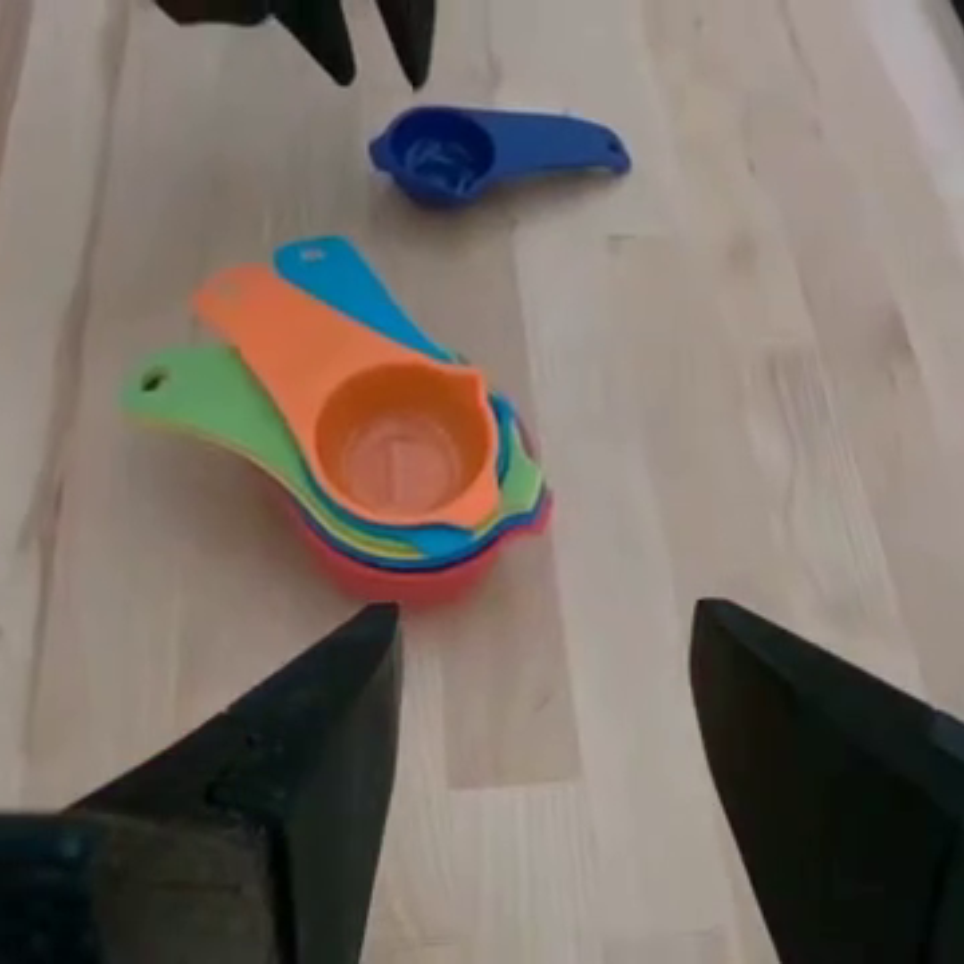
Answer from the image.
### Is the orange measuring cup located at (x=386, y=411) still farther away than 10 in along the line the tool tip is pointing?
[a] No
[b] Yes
[a] No

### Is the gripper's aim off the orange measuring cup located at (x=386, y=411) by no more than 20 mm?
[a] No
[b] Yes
[a] No

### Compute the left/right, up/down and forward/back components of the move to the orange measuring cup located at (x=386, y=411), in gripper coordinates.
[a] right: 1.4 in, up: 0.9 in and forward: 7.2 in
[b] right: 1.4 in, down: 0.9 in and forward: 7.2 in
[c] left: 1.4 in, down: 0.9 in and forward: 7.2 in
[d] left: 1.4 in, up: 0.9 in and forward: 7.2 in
[c] left: 1.4 in, down: 0.9 in and forward: 7.2 in

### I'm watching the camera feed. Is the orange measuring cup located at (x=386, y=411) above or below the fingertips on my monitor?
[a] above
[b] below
[a] above

